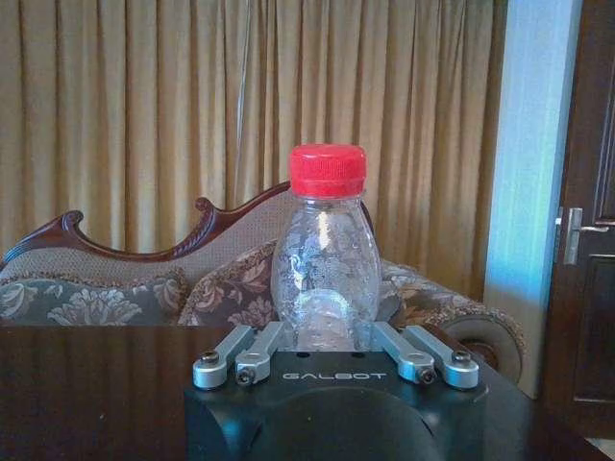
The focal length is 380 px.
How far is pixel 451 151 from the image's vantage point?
2.45 meters

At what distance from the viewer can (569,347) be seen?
1594 millimetres

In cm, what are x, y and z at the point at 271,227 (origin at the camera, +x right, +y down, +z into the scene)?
(-14.1, -2.7, 169.9)

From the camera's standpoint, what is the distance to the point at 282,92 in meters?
2.24

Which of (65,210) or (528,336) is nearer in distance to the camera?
(528,336)

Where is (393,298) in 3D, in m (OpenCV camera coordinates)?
(0.240, 0.172, 0.992)

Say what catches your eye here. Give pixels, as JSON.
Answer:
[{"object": "bottle", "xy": [325, 260]}]

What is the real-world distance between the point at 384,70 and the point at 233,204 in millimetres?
1239

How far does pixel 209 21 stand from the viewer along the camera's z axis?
6.964 feet

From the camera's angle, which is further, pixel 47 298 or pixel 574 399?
pixel 574 399

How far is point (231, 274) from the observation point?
4.914 feet

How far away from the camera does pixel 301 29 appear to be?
2.23 m

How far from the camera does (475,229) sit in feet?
8.11

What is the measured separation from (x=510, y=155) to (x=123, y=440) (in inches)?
81.85

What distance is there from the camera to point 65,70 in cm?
204.1

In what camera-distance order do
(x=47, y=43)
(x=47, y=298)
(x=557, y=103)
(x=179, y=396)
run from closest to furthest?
(x=179, y=396)
(x=47, y=298)
(x=557, y=103)
(x=47, y=43)

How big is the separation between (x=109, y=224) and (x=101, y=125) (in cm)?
55.7

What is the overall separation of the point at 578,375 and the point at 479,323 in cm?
101.6
